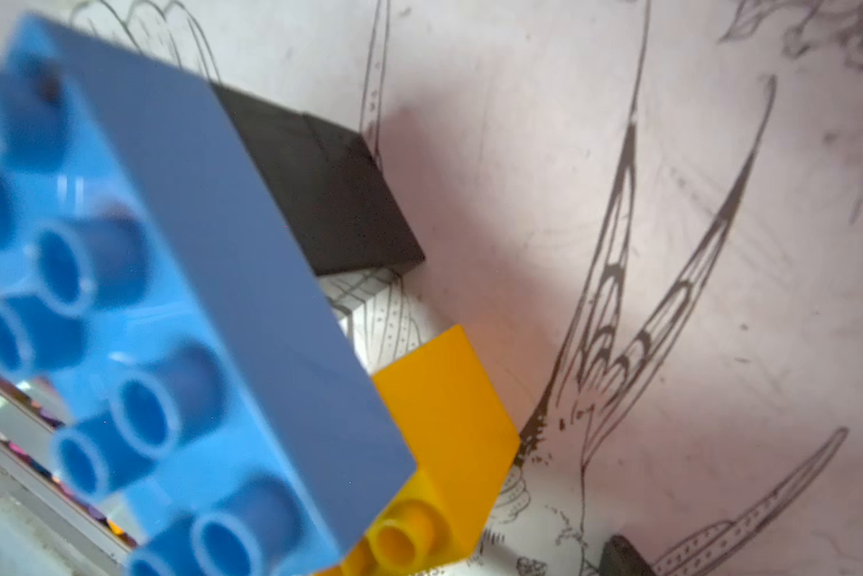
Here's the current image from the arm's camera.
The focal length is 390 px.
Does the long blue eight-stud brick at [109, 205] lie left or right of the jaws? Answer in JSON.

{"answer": "left"}

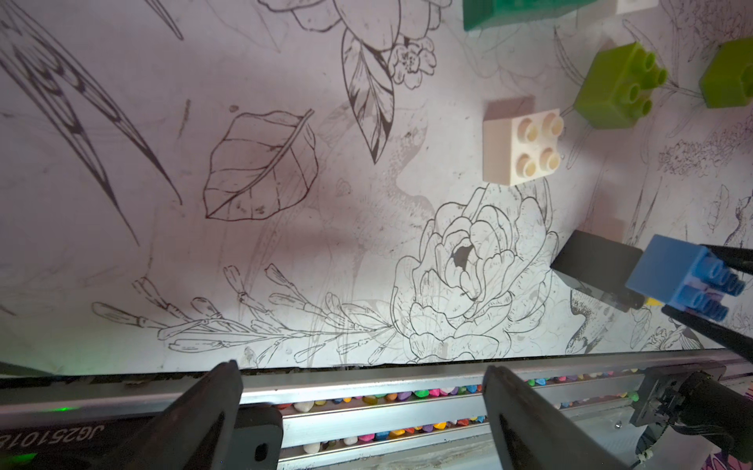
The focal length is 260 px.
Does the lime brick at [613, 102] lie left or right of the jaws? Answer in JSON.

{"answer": "right"}

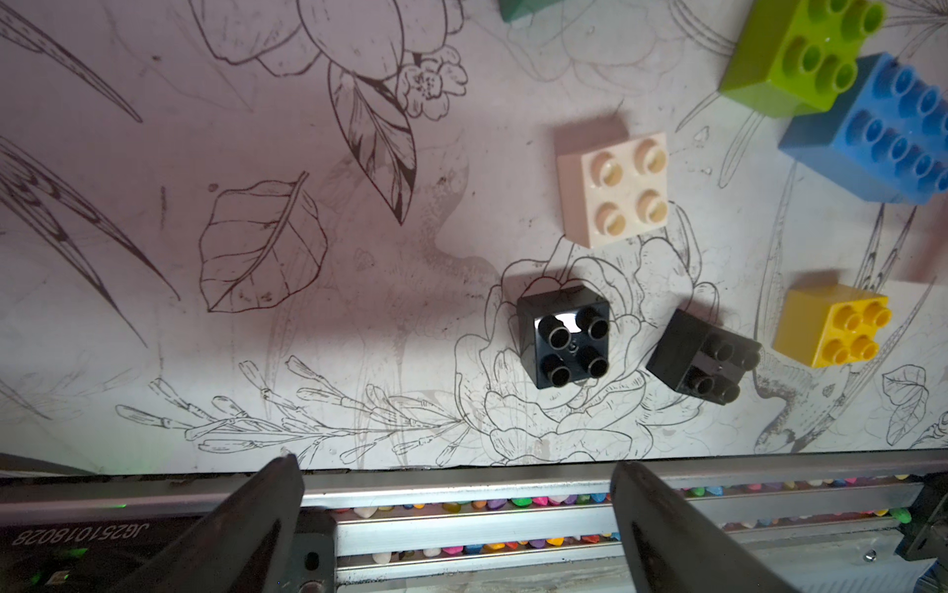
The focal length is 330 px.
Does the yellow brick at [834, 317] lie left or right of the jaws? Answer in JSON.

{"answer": "right"}

